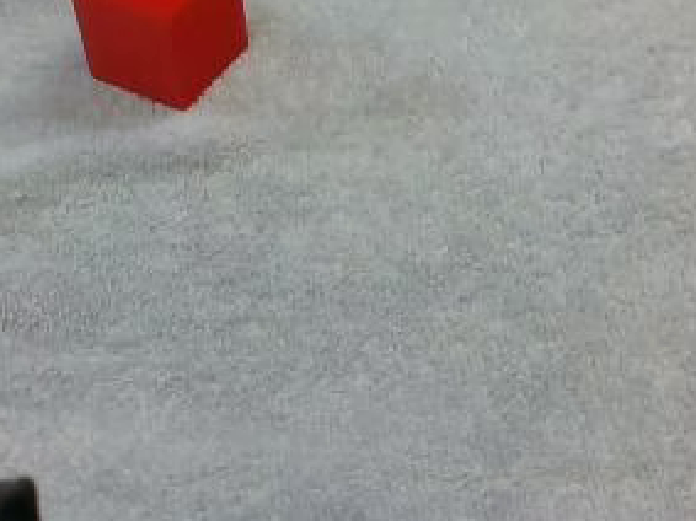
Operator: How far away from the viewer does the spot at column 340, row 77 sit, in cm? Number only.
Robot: 49.5
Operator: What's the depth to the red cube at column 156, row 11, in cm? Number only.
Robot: 46.5
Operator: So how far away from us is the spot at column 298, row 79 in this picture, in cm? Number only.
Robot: 49.6
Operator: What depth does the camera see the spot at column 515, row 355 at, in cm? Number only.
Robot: 41.0
